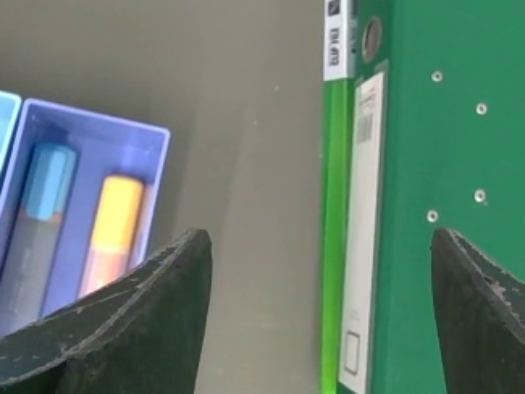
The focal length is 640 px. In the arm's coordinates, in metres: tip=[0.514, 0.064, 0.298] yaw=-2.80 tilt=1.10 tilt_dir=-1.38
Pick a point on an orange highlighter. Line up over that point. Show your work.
Orange highlighter: at (121, 191)
Going straight down, the gripper lands at: (203, 273)
Gap right in the image ≈ -0.053 m
Gap up in the image ≈ 0.048 m
Image right, in the arm's axes = (cos(yaw), sin(yaw)) = (cos(-2.80), sin(-2.80)) = (-0.942, -0.335)
Image up, in the arm's axes = (-sin(yaw), cos(yaw)) = (0.335, -0.942)
Move = gap right × image right + gap up × image up = -0.053 × (-0.942, -0.335) + 0.048 × (0.335, -0.942) = (0.066, -0.027) m
Goal = tip + move = (0.514, 0.064) + (0.066, -0.027) = (0.580, 0.037) m
Distance to move = √(0.066² + (-0.027)²) = 0.071 m
Lined up already (within 0.02 m)? 0.071 ≥ 0.02, so no
